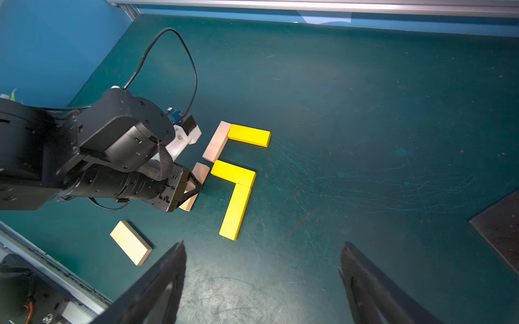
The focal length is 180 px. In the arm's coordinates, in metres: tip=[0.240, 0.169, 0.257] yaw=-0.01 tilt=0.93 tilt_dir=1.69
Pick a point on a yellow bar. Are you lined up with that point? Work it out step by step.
Yellow bar: at (236, 174)
Going straight down, the gripper lands at: (283, 254)
Error right in the image ~ -0.086 m
Error up in the image ~ 0.135 m
Image right, in the arm's axes = (cos(yaw), sin(yaw)) = (cos(-0.01), sin(-0.01)) = (1.000, -0.010)
Image up, in the arm's axes = (-sin(yaw), cos(yaw)) = (0.010, 1.000)
Move = error right * image right + error up * image up = -0.086 * (1.000, -0.010) + 0.135 * (0.010, 1.000) = (-0.085, 0.136) m
Goal = tip + move = (0.240, 0.169) + (-0.085, 0.136) = (0.155, 0.305) m
Distance to move = sqrt((-0.085)**2 + 0.136**2) = 0.160 m
Lined up (within 0.02 m)? 0.160 >= 0.02, so no
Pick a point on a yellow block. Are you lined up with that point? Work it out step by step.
Yellow block: at (255, 136)
Going straight down, the gripper lands at: (283, 254)
Error right in the image ~ -0.049 m
Error up in the image ~ 0.214 m
Image right, in the arm's axes = (cos(yaw), sin(yaw)) = (cos(-0.01), sin(-0.01)) = (1.000, -0.010)
Image up, in the arm's axes = (-sin(yaw), cos(yaw)) = (0.010, 1.000)
Move = error right * image right + error up * image up = -0.049 * (1.000, -0.010) + 0.214 * (0.010, 1.000) = (-0.047, 0.214) m
Goal = tip + move = (0.240, 0.169) + (-0.047, 0.214) = (0.193, 0.383) m
Distance to move = sqrt((-0.047)**2 + 0.214**2) = 0.219 m
Lined up (within 0.02 m)? 0.219 >= 0.02, so no
